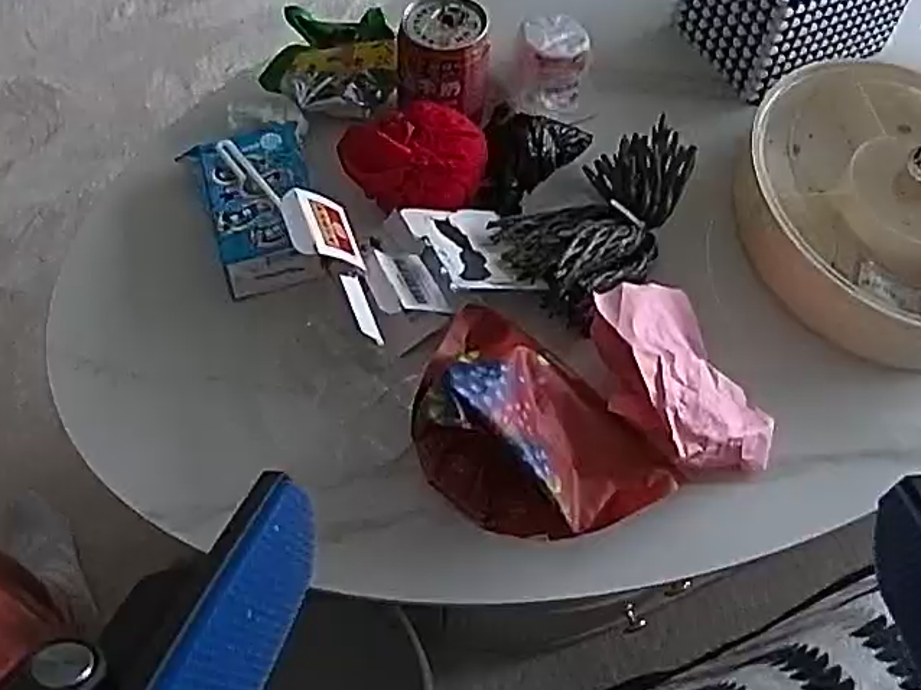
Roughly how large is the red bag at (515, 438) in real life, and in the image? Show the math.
Physical size ≈ 12.8 cm
Endpoints: (429, 365), (612, 522)
Apparent size = √((612 - 429)² + (522 - 365)²) = 241 px
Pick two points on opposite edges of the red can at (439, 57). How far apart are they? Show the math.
Physical size ≈ 6.1 cm
Endpoints: (397, 57), (490, 57)
Apparent size = 490 - 397 = 93 px
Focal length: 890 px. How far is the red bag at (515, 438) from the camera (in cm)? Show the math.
Distance = focal length × physical size / apparent size = 890 × 12.8 / 241 = 47.3 cm
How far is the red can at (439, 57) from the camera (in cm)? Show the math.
Distance = focal length × physical size / apparent size = 890 × 6.1 / 93 = 58.4 cm
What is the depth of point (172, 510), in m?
0.446
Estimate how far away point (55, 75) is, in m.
1.105
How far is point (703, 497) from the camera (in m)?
0.507
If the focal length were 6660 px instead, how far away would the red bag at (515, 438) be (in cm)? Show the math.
Distance = focal length × physical size / apparent size = 6660 × 12.8 / 241 = 353.7 cm
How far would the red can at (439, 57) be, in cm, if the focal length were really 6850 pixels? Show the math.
Distance = focal length × physical size / apparent size = 6850 × 6.1 / 93 = 449.3 cm
